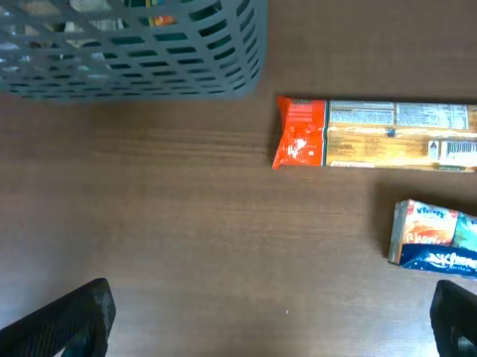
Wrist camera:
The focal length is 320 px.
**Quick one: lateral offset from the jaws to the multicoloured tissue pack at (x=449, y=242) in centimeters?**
About 17.9 centimeters to the right, I think.

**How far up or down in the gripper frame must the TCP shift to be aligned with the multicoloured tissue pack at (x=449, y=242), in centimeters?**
Shift 12.5 centimeters down.

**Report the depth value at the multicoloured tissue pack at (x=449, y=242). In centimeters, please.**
That's 32.8 centimeters.

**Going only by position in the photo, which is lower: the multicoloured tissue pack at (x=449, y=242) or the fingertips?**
In the photo, the fingertips appear lower than the multicoloured tissue pack at (x=449, y=242).

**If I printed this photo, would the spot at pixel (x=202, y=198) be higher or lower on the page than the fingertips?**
The spot at pixel (x=202, y=198) is higher in the photo.

